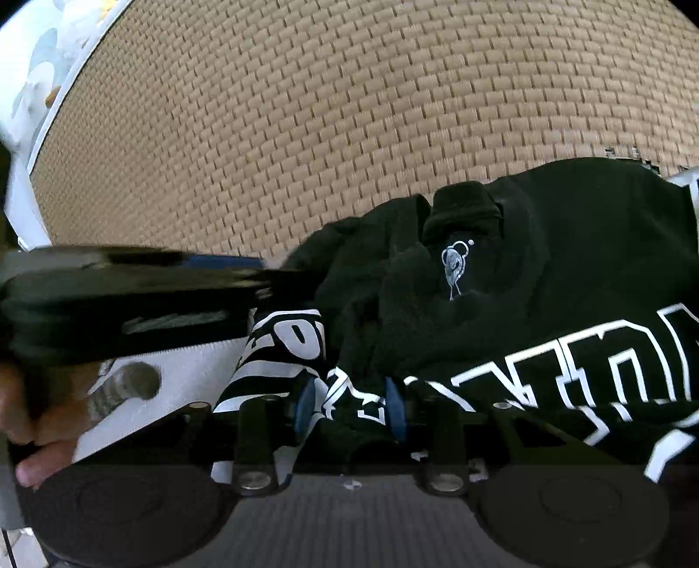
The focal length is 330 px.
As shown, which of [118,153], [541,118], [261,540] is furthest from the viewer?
[118,153]

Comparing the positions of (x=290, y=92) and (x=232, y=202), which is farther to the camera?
(x=232, y=202)

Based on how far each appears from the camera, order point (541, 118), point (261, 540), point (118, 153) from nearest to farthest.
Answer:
point (261, 540)
point (541, 118)
point (118, 153)

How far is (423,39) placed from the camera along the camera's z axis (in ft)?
0.679

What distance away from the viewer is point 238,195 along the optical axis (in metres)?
0.325

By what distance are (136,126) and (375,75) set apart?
29.5cm

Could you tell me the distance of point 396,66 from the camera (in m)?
0.227

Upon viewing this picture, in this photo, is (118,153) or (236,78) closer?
(236,78)

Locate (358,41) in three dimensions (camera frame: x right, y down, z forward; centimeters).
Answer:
(0.6, -23.8, 21.8)

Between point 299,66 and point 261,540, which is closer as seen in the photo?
point 261,540

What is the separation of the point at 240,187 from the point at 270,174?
0.129ft

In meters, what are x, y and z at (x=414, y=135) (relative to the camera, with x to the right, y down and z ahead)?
(0.057, -0.156, 0.261)

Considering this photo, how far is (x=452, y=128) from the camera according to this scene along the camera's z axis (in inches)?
9.86

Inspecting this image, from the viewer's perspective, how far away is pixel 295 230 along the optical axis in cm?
33.6

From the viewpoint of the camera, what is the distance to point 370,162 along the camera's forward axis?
28.3 cm

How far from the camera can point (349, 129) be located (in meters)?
0.270

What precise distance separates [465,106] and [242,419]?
0.293 meters

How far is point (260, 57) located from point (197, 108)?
3.58 inches

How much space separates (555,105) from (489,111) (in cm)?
6.9

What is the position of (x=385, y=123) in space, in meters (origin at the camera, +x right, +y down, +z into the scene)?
(0.031, -0.167, 0.260)

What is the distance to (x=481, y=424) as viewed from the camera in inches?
3.10

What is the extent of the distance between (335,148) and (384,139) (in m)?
0.048

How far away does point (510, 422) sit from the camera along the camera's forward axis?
0.076 meters
